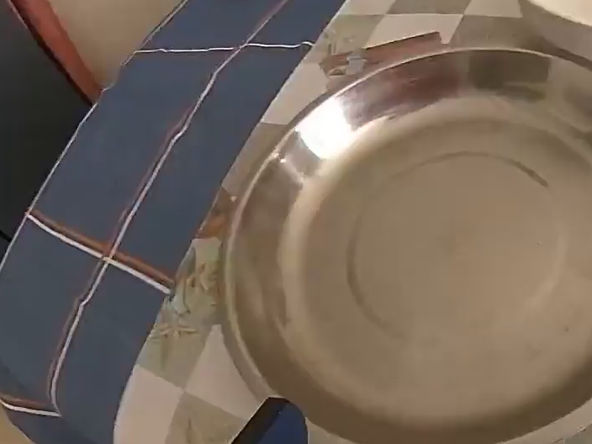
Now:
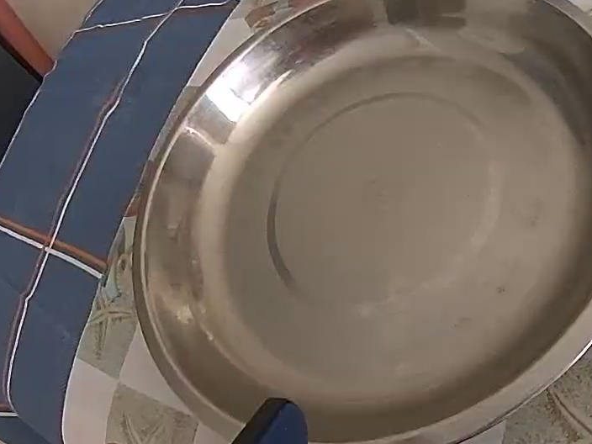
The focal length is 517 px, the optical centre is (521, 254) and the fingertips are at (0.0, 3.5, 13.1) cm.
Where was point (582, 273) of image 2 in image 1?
out of view
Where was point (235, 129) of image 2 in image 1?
[320, 169]
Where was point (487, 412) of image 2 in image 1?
[549, 434]
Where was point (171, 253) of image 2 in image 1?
[256, 276]
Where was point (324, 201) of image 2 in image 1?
[404, 243]
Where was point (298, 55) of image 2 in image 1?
[384, 107]
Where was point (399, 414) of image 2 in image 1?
[468, 432]
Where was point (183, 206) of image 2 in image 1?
[268, 233]
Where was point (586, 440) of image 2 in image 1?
out of view
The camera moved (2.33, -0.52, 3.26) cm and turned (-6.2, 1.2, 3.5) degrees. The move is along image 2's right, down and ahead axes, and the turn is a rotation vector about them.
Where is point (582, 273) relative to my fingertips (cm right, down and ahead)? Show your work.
In image 1: out of view, so can't triangulate
Depth ≈ 18.7 cm
Right of the camera = (x − centre x) × depth / focal length = (582 − 521) × 18.7 / 517 = 2.2 cm
Down from the camera = (y − centre y) × depth / focal length = (273 − 254) × 18.7 / 517 = 0.7 cm
Offset = (right, down, depth) − fingertips = (2.2, 0.7, 18.7) − (0.0, 3.5, 13.1) = (2.2, -2.8, 5.6) cm
Between the fingers? no
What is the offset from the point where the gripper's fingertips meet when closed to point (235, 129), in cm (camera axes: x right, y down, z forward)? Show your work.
In image 1: (320, 169)
Lens distortion: too large to triangulate
Depth ≈ 23.8 cm
Right of the camera ≈ -15.2 cm
Down from the camera ≈ -6.6 cm
Offset = (right, down, depth) − fingertips = (-15.2, -6.6, 23.8) − (0.0, 3.5, 13.1) = (-15.2, -10.1, 10.7) cm
Between the fingers? no
